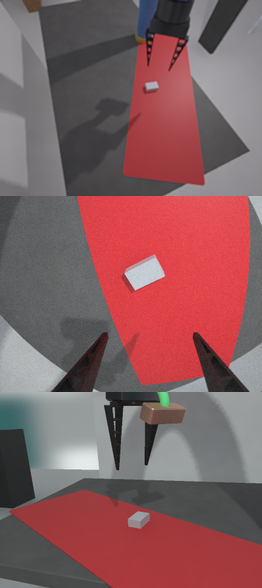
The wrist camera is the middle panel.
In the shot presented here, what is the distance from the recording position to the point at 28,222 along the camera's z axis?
0.617 feet

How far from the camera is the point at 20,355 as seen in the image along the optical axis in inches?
16.31

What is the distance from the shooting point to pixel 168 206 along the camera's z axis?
0.16 meters

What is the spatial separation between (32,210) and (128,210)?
147 mm

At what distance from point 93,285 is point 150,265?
9.1 centimetres

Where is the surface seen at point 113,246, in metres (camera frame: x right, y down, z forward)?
(-0.024, -0.061, 0.194)

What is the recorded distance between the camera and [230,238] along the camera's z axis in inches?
6.68

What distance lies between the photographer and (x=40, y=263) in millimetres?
220

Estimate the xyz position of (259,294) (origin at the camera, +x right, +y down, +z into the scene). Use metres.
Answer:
(0.221, 0.007, 0.208)

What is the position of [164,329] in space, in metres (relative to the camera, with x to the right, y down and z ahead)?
(0.056, 0.060, 0.255)

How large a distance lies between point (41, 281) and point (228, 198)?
307mm

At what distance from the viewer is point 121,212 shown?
0.565 feet

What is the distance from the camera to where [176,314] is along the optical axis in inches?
9.37

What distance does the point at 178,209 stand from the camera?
16.2cm

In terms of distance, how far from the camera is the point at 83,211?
6.89 inches
